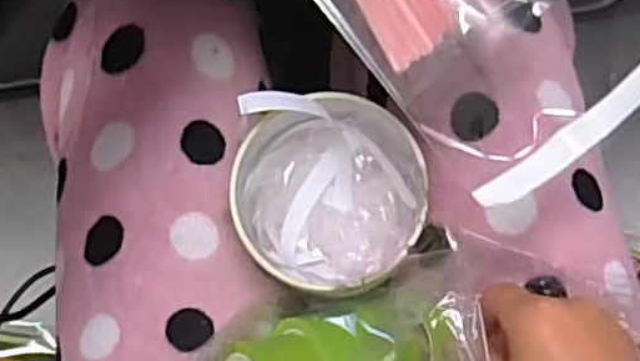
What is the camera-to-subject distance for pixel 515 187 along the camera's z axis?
0.952ft

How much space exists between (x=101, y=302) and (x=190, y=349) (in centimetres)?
5.4

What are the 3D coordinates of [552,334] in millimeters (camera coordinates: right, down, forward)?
(101, 67, 336)

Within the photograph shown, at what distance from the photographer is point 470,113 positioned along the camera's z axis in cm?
41.6

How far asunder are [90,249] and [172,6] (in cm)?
14.1

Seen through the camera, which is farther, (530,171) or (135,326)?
(135,326)

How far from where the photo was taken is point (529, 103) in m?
0.419

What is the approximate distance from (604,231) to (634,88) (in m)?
0.149

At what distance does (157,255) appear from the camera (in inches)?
16.08

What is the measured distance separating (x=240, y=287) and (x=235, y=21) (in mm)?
154

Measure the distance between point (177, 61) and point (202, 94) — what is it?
0.073 feet

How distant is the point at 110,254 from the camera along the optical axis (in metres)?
0.412

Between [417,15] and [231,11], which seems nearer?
[417,15]

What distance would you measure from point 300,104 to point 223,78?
0.064 m

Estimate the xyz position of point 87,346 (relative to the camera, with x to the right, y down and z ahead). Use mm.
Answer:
(-126, 90, 420)

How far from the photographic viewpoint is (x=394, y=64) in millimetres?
309

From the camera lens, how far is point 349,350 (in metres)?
0.407

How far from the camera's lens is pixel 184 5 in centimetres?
43.5

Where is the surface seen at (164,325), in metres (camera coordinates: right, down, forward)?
(-0.082, 0.076, 0.409)

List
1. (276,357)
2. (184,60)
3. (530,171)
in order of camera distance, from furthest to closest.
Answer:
(184,60)
(276,357)
(530,171)

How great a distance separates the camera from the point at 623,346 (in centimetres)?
34.2

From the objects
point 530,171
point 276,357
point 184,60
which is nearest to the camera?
point 530,171
